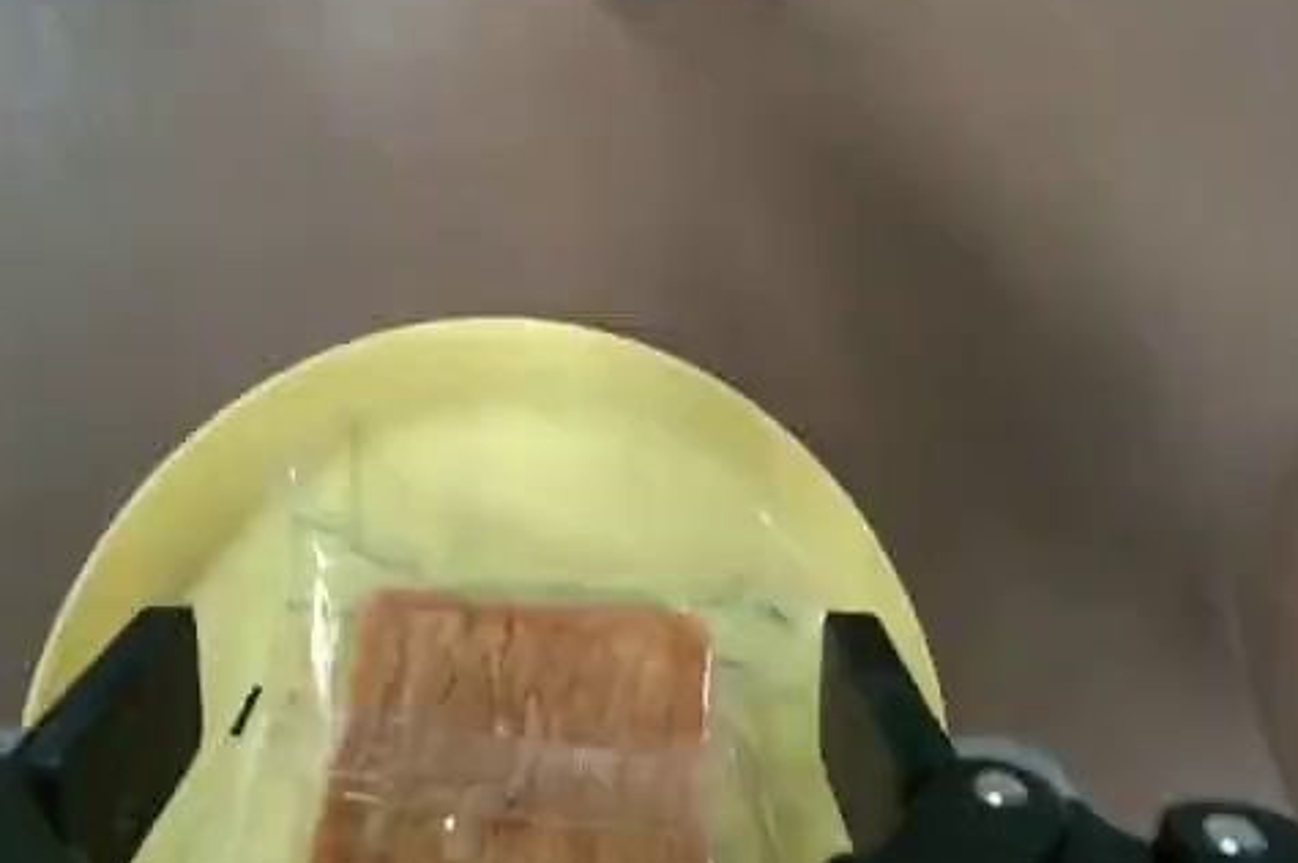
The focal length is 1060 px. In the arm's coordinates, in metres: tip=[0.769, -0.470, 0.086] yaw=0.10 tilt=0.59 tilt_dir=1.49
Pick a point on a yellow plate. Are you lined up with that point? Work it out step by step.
Yellow plate: pixel (528, 451)
Going straight down, the gripper lands at: (498, 672)
Error right in the image: about 0.006 m
Error up in the image: about 0.051 m
Image right, in the arm's axes = (cos(yaw), sin(yaw)) = (cos(0.10), sin(0.10)) = (0.995, 0.100)
Image up, in the arm's axes = (-sin(yaw), cos(yaw)) = (-0.100, 0.995)
Move = error right * image right + error up * image up = 0.006 * (0.995, 0.100) + 0.051 * (-0.100, 0.995) = (0.001, 0.051) m
Goal = tip + move = (0.769, -0.470) + (0.001, 0.051) = (0.770, -0.419) m
Length of the move = sqrt(0.001^2 + 0.051^2) = 0.051 m
Lined up (within 0.02 m)? 0.051 >= 0.02, so no
